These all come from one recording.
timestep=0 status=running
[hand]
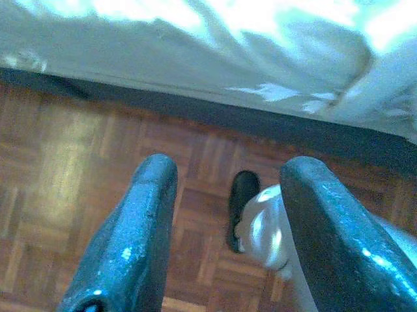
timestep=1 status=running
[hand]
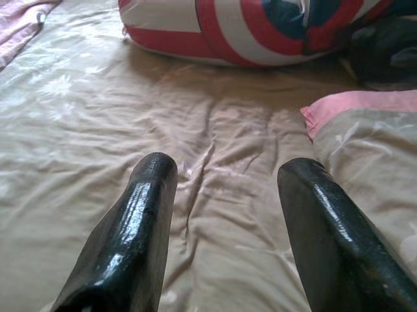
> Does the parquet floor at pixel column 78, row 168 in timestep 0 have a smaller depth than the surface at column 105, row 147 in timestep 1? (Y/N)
N
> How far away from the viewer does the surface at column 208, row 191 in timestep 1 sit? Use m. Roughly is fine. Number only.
0.46
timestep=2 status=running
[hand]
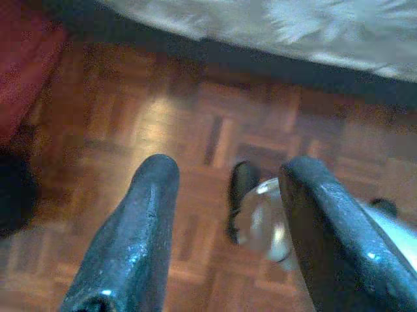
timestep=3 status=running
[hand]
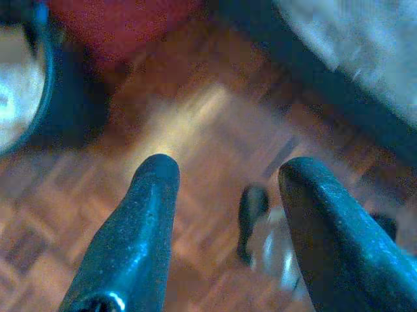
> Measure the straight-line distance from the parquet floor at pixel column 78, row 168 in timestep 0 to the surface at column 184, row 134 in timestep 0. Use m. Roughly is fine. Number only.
0.29
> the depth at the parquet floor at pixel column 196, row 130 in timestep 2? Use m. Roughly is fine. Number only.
0.67
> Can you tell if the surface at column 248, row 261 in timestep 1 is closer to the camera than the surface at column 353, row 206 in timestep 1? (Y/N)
N
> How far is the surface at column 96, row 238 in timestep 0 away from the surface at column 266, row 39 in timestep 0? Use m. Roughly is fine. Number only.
0.25
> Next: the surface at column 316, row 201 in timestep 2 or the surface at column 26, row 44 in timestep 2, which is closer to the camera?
surface at column 316, row 201 in timestep 2
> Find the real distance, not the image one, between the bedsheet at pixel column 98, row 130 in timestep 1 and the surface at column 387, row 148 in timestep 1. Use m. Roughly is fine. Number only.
0.53
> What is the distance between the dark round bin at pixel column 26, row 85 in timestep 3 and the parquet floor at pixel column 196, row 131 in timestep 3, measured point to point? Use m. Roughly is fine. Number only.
0.35
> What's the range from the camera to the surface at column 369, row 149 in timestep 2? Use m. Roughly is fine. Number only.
0.67
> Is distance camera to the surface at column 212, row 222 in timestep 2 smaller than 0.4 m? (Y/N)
N
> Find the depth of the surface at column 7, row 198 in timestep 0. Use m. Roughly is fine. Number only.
0.67
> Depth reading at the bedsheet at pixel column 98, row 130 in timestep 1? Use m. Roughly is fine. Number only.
0.55
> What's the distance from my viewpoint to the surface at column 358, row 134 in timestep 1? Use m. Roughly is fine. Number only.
0.43
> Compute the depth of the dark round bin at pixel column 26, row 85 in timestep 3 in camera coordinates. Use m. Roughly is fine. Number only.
0.46
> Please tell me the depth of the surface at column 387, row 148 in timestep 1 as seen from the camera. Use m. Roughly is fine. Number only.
0.40
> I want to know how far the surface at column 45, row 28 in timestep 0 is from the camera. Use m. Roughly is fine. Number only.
0.30
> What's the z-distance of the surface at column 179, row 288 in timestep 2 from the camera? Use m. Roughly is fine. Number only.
0.67
